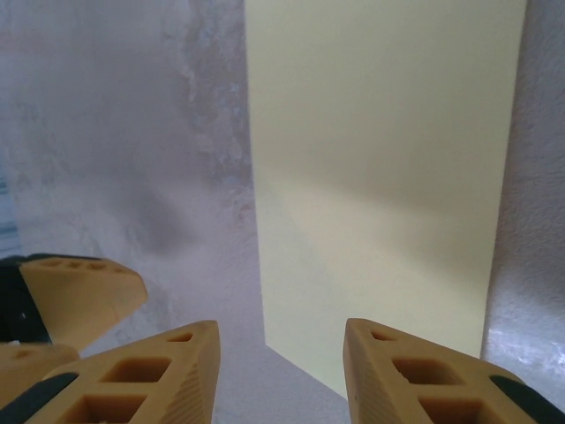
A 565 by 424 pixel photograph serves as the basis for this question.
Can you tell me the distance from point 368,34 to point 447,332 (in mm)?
103

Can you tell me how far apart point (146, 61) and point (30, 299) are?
0.146 meters

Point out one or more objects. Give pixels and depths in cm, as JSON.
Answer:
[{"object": "paper", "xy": [388, 177], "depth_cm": 11.9}]

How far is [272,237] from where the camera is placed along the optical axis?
164 millimetres

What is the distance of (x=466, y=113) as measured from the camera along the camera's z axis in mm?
99

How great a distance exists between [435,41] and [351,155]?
0.144ft

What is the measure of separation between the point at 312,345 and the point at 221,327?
2.81 inches

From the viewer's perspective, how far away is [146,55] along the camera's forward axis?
200 mm

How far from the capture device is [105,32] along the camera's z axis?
0.225 meters

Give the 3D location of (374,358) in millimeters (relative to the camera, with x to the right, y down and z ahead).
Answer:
(19, 30, 70)

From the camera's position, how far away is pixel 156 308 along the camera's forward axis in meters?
0.266

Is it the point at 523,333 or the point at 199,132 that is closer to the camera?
the point at 523,333

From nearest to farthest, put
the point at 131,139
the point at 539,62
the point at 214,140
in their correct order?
the point at 539,62, the point at 214,140, the point at 131,139

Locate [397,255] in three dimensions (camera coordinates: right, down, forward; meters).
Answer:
(0.042, 0.016, 0.124)

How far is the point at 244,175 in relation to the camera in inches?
6.57

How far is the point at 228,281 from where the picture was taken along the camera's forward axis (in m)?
0.195

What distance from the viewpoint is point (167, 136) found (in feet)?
0.668

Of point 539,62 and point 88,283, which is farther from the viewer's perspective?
point 88,283
